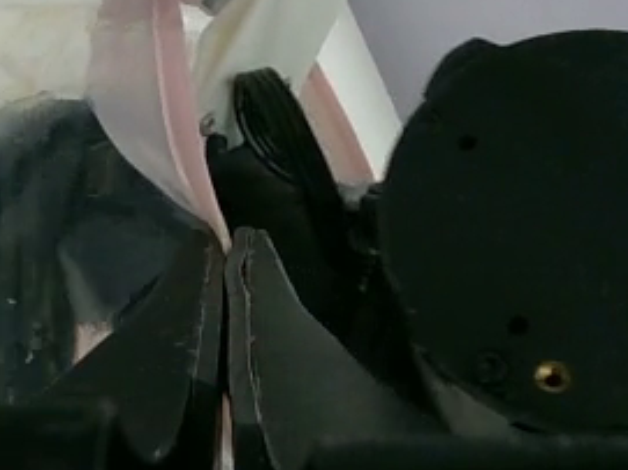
the spot at x=84, y=8 z-depth: 0.182 m
sensor-to-spot at x=353, y=223 distance: 0.200 m
the spot at x=142, y=239-the spot at x=455, y=378 closer to camera: The spot at x=455, y=378
the spot at x=242, y=251 depth estimate: 0.135 m
nearer of the spot at x=216, y=241 and the spot at x=302, y=313: The spot at x=302, y=313
est. distance the spot at x=84, y=8 to the spot at x=353, y=223: 0.074 m
